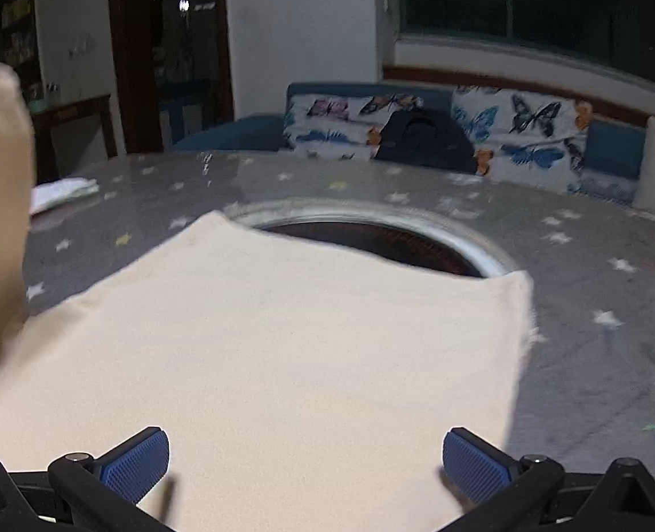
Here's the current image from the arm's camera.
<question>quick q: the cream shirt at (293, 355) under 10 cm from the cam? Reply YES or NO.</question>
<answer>NO</answer>
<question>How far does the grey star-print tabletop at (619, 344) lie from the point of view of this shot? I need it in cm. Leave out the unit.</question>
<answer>23.2</answer>
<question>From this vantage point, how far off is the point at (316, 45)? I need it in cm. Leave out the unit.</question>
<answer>193.1</answer>
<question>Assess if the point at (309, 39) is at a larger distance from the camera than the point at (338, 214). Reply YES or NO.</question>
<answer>YES</answer>
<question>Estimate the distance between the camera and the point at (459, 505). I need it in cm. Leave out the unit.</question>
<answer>14.0</answer>
